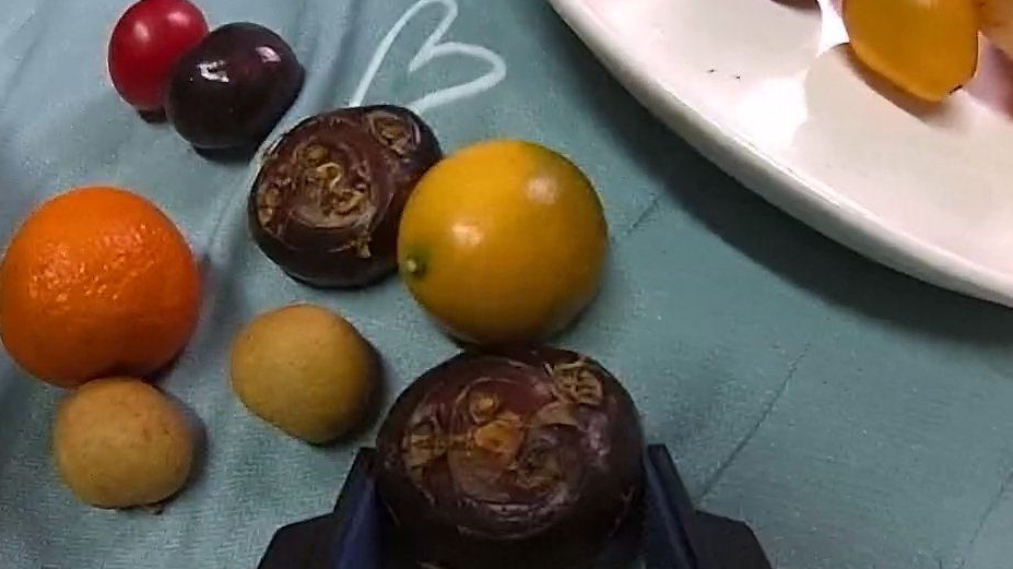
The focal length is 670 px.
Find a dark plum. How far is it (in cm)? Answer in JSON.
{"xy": [232, 84], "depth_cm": 14.4}
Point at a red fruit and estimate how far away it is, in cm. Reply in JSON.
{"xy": [155, 42], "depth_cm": 14.8}
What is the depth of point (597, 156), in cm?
15.2
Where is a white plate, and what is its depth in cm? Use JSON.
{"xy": [908, 194], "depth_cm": 14.4}
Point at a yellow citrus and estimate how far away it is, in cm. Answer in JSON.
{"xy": [499, 241], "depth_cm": 11.1}
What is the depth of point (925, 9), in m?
0.14
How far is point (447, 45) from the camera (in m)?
0.17
